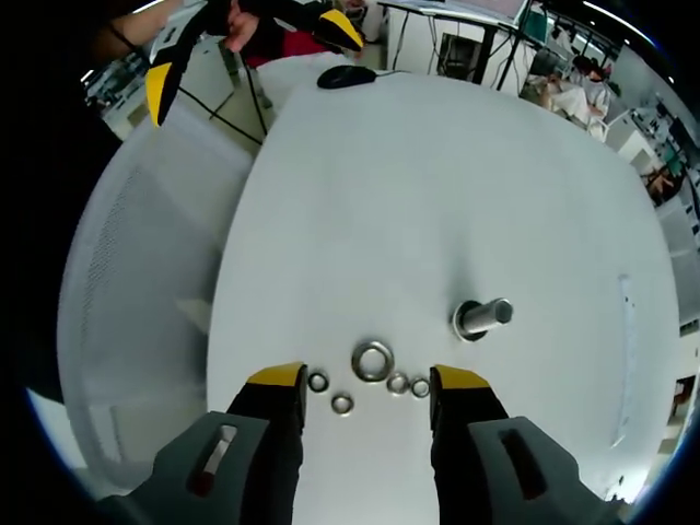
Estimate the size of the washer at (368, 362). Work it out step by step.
Actual size ≈ 3.5 cm
Edge pixels: (351, 362), (394, 362)
Apparent size = 394 - 351 = 43 px
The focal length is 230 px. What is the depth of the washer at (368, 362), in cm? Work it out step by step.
Depth = focal length * actual size / apparent size = 230 * 3.5 / 43 = 18.7 cm
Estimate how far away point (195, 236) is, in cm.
21.7
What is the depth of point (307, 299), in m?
0.202
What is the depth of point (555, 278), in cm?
19.6
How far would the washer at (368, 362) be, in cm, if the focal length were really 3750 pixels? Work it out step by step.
Depth = focal length * actual size / apparent size = 3750 * 3.5 / 43 = 305.2 cm
